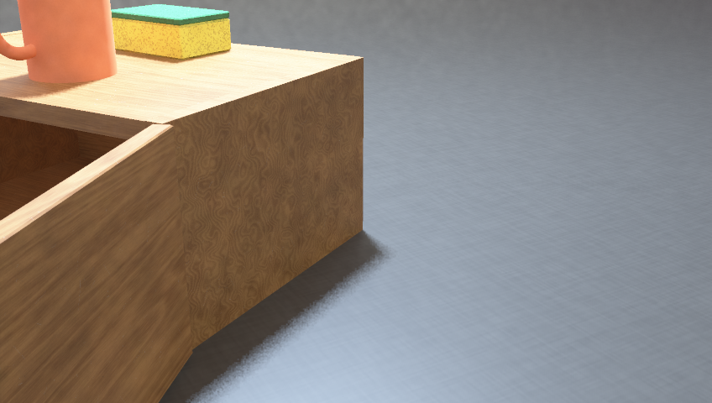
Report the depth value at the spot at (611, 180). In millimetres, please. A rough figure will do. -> 897 mm
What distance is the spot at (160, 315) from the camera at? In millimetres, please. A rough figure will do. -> 486 mm
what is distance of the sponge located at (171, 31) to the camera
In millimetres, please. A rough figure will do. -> 682 mm
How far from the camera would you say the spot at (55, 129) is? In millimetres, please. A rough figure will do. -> 894 mm
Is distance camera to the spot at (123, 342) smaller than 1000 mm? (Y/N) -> Y
